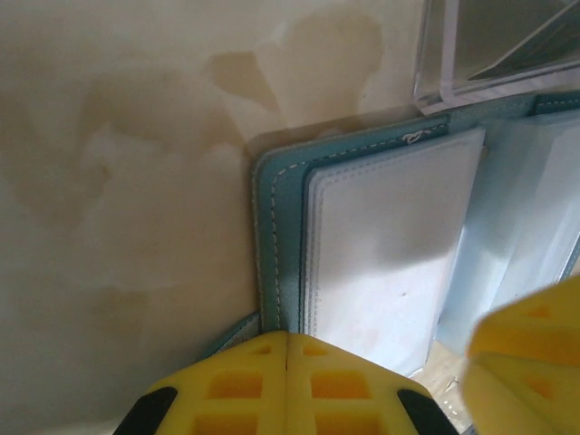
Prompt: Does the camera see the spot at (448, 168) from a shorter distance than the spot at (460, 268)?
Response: yep

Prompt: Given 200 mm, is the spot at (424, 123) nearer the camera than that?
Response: yep

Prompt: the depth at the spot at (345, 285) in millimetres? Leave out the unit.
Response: 92

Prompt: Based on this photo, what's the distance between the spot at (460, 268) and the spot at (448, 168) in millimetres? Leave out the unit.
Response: 52

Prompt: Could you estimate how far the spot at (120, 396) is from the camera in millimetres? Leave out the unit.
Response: 77

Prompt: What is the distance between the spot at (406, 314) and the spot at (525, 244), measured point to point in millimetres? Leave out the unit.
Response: 48

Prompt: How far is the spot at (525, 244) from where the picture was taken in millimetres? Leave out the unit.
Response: 120

